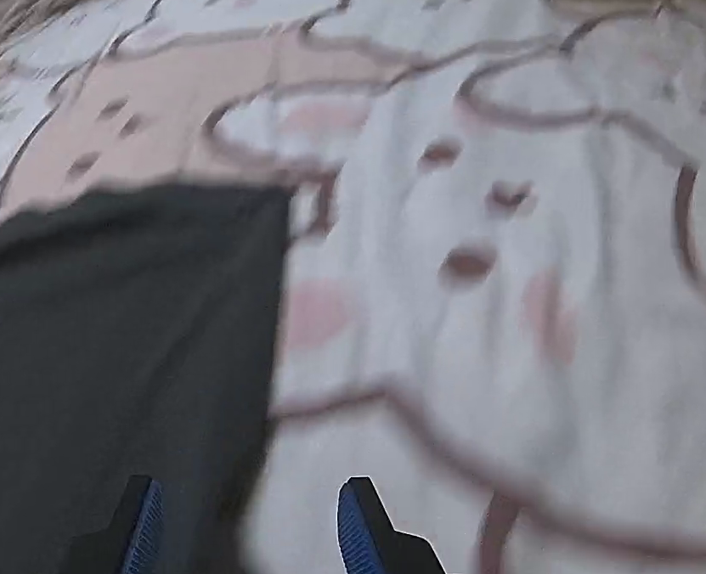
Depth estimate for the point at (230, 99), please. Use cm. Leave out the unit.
38
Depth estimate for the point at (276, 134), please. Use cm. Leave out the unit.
34
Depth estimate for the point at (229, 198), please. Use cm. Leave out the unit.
30
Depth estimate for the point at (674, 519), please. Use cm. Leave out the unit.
16
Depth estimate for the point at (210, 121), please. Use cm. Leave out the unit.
36
